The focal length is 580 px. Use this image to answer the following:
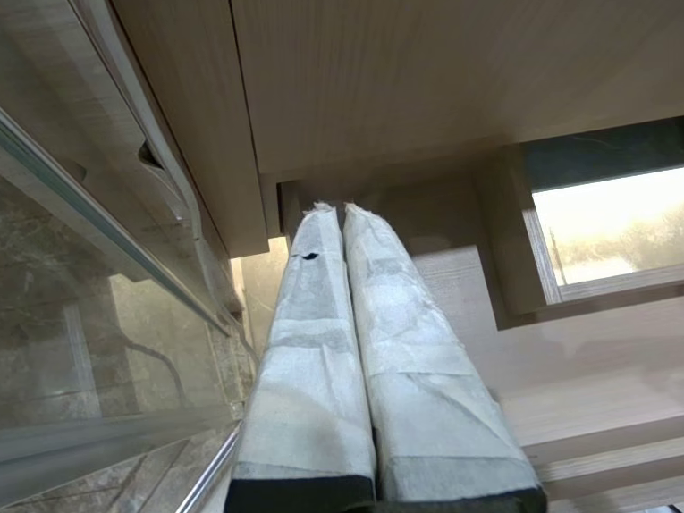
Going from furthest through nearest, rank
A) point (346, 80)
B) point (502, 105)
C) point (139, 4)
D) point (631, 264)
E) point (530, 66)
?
1. point (631, 264)
2. point (502, 105)
3. point (530, 66)
4. point (346, 80)
5. point (139, 4)

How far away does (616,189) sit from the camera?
0.880 meters

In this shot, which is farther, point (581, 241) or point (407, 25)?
point (581, 241)

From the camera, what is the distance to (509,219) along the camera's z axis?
72.9 cm

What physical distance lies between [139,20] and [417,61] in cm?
19.2

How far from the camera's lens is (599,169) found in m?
0.885

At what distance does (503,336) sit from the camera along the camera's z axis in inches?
30.81

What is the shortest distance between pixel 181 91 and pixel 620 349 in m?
0.668

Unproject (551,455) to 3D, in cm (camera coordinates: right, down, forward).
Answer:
(24.3, 23.5, 70.8)

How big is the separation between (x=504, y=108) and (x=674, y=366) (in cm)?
48.1

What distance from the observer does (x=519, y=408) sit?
2.508 feet

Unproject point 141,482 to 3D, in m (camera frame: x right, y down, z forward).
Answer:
(-0.330, 0.371, 0.925)

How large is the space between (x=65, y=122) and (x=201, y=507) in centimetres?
80.9

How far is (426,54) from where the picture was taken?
398 mm

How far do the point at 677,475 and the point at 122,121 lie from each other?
1.981 feet

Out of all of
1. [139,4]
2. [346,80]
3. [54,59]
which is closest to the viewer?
[54,59]

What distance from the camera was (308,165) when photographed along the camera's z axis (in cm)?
55.8

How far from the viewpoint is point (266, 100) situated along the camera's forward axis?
1.341ft

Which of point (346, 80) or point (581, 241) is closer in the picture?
point (346, 80)

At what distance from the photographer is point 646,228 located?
0.859 metres

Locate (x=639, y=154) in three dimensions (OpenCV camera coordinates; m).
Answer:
(0.434, -0.150, 0.896)

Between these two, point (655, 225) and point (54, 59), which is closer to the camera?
point (54, 59)

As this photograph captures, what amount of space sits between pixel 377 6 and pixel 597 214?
638 mm
